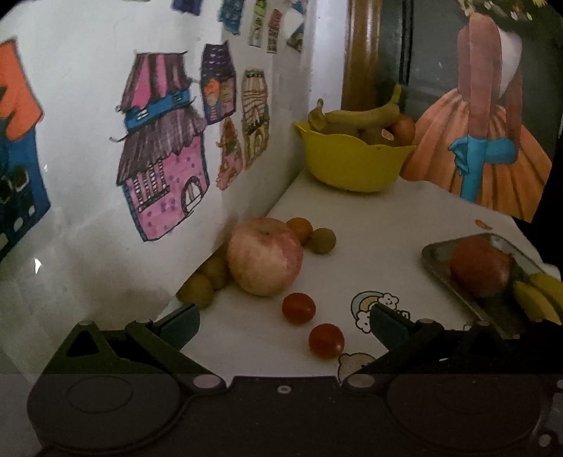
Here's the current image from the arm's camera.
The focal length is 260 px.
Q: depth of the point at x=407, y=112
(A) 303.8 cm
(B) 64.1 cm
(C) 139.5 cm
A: B
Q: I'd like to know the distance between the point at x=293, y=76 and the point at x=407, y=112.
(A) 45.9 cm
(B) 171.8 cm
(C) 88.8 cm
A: A
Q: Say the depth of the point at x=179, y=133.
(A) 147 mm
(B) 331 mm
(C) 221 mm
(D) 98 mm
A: A
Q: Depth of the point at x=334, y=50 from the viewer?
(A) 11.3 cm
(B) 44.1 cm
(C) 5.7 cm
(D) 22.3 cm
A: B
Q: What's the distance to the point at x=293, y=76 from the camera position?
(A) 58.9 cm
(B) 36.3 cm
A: B
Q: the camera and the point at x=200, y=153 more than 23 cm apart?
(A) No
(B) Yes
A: A
